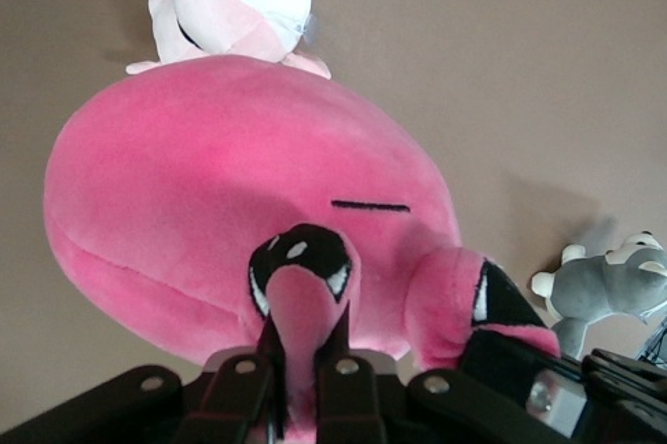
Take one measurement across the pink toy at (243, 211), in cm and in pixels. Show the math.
Actual size ~ 16.6 cm
Opposite edges: (85, 105), (458, 355)
Apparent size = sqrt((458 - 85)**2 + (355 - 105)**2) = 449 px
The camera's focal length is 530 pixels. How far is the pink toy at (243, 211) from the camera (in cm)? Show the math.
Depth = focal length * actual size / apparent size = 530 * 16.6 / 449 = 19.6 cm
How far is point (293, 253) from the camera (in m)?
0.15
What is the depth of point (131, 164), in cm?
18.9
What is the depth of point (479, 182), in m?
0.74
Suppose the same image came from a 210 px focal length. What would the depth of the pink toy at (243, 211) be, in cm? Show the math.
Depth = focal length * actual size / apparent size = 210 * 16.6 / 449 = 7.8 cm
